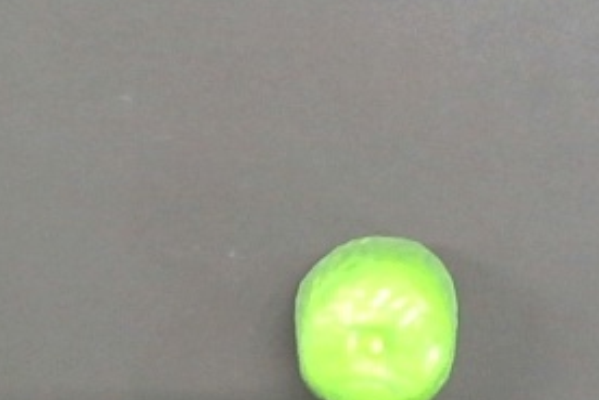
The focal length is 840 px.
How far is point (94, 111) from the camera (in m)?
0.39
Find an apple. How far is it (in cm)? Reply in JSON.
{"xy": [376, 329], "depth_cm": 31.6}
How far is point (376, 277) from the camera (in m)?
0.32
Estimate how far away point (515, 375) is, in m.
0.39
